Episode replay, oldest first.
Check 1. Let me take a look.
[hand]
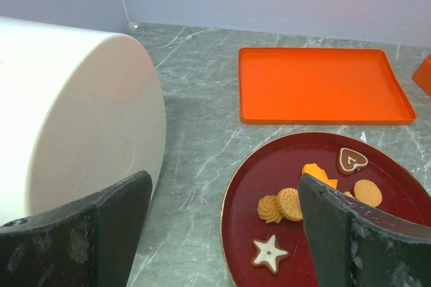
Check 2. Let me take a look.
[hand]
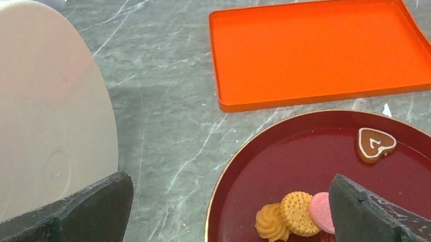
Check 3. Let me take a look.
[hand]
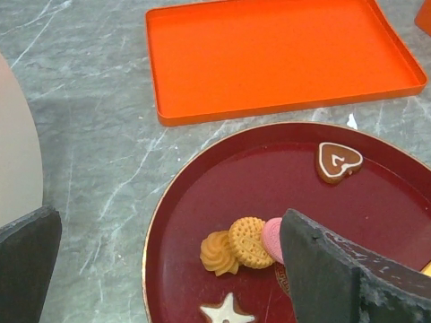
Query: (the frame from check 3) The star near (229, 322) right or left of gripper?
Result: right
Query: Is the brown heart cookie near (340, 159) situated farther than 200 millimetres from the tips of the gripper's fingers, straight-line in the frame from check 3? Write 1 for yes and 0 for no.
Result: 1
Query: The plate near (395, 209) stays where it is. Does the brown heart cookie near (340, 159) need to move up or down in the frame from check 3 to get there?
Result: down
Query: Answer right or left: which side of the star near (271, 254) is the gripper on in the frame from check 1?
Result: left
